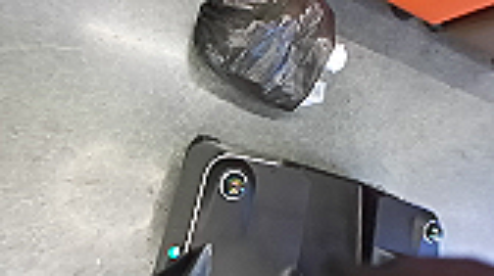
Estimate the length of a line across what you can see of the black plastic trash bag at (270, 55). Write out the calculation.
Physical span ≈ 30.2 cm
Endpoints: (204, 55), (330, 55)
Span in pixels = 330 − 204 = 126 px
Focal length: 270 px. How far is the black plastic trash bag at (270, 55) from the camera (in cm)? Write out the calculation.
Depth = focal length × physical span / span in pixels = 270 × 30.2 / 126 = 64.7 cm
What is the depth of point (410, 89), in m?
1.06
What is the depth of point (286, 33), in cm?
62.2
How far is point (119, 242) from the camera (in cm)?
72.1
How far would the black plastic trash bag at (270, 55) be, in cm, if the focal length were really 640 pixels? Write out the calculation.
Depth = focal length × physical span / span in pixels = 640 × 30.2 / 126 = 153.4 cm
